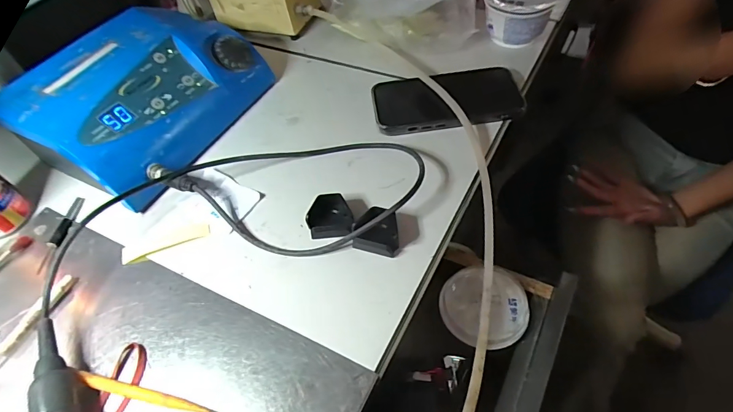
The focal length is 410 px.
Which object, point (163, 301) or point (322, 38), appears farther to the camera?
point (322, 38)

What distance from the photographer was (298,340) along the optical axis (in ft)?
0.962

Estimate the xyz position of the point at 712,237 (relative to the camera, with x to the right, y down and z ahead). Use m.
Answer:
(0.538, 0.050, 0.634)

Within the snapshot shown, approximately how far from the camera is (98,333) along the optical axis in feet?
1.026

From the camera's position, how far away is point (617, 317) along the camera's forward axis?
53.7 cm

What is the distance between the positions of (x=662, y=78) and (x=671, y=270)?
288mm

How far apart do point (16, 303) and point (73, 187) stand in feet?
0.408

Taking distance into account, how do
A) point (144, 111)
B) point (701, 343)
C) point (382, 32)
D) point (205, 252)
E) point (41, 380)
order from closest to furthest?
point (41, 380) < point (205, 252) < point (144, 111) < point (382, 32) < point (701, 343)

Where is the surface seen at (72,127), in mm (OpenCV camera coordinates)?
(-254, -68, 359)

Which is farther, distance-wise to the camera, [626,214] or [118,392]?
[626,214]

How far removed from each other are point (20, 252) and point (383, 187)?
13.53 inches

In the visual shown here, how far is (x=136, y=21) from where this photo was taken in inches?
18.01

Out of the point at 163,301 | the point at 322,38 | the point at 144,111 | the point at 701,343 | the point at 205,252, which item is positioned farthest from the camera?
the point at 701,343

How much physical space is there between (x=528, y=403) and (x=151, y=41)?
505 millimetres

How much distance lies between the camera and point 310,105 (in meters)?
0.470

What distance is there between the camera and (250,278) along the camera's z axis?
1.090ft

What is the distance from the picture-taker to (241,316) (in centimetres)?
31.1

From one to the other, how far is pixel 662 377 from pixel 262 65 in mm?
1159

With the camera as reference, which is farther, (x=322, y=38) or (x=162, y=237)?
(x=322, y=38)

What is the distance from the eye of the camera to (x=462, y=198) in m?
0.365

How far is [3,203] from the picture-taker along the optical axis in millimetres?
382

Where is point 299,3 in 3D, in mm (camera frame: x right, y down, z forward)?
(-85, -258, 539)

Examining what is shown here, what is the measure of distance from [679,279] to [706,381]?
565 millimetres
